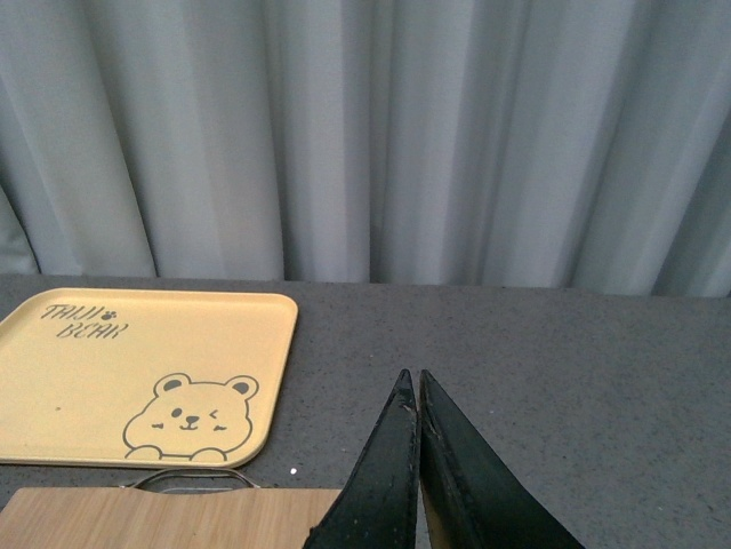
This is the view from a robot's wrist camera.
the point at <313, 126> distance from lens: 48.8cm.
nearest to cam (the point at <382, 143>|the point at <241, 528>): The point at <241, 528>.
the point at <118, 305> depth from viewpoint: 53.5cm.
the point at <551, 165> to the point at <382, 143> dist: 19.2cm.
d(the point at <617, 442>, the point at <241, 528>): 30.1cm.
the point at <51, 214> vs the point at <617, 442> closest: The point at <617, 442>.
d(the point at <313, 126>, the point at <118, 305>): 31.1cm.
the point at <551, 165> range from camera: 50.8cm.
